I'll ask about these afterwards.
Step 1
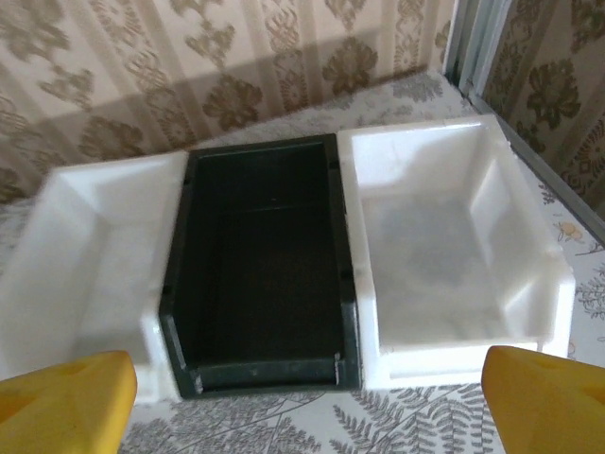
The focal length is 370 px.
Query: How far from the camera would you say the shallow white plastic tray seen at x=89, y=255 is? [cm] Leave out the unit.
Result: 33.1
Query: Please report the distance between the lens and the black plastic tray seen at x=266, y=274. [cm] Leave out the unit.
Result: 31.5
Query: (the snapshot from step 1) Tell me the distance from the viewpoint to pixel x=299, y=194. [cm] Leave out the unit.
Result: 33.5
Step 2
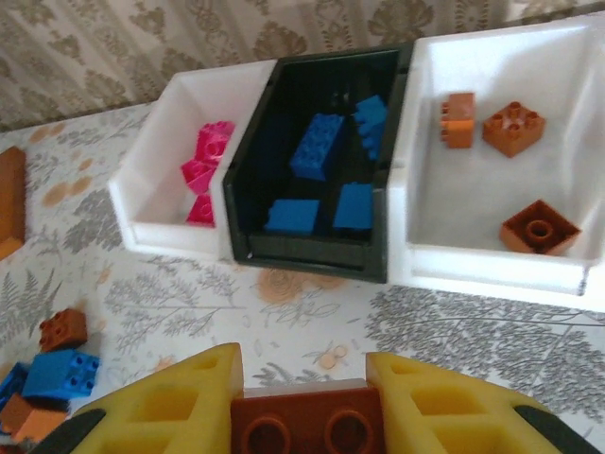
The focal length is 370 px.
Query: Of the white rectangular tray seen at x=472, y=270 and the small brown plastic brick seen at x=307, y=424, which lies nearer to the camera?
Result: small brown plastic brick
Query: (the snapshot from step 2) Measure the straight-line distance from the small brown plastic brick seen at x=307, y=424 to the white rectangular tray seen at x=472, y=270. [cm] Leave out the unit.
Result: 17.6
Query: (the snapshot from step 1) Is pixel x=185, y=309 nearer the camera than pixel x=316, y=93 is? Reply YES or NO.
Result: YES
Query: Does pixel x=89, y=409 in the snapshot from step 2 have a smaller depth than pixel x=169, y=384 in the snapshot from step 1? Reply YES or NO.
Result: YES
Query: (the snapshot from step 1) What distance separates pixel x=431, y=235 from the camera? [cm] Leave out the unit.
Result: 31.9
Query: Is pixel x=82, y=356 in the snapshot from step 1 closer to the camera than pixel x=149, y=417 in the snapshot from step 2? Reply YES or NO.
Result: NO
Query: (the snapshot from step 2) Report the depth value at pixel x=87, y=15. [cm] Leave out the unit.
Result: 44.1
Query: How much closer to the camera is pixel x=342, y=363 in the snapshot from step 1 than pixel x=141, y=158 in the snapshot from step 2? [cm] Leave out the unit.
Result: 11.4
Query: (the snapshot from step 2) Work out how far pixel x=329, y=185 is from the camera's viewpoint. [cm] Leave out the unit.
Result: 33.4
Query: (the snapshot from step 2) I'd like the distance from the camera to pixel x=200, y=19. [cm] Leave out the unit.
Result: 42.5
